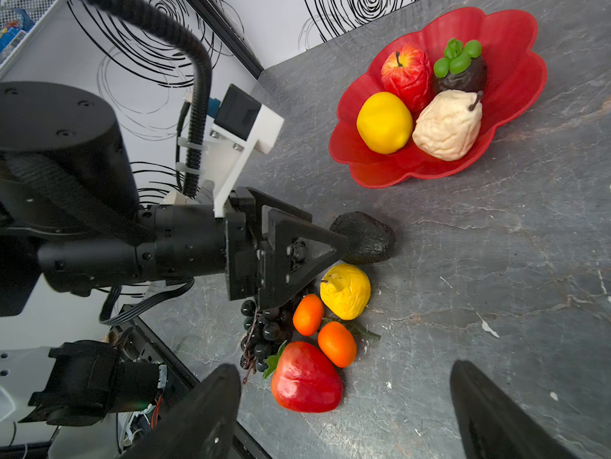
<question>Knock the oranges into the mangosteen: which way does the mangosteen go on camera, right or left?</question>
<answer>Right.</answer>
<question>To slide the strawberry @ [307, 378] away from the cream wrinkled fruit @ [448, 125], which way should I push it, left or right, from the camera's view?</question>
<answer>Left.</answer>
<question>If the robot exchanged the positions of the strawberry @ [307, 378] and the apple, would the apple appear on the left or right of the strawberry @ [307, 378]?</question>
<answer>Left.</answer>
<question>From the camera's view, the space between the cream wrinkled fruit @ [448, 125] and the wrinkled lemon @ [345, 292] lies on which side of the wrinkled lemon @ [345, 292], left or right?</question>
<answer>Right.</answer>
<question>Pushed sideways the long way to the frame's border, which border does the mangosteen hit, right or left?</question>
<answer>Left.</answer>
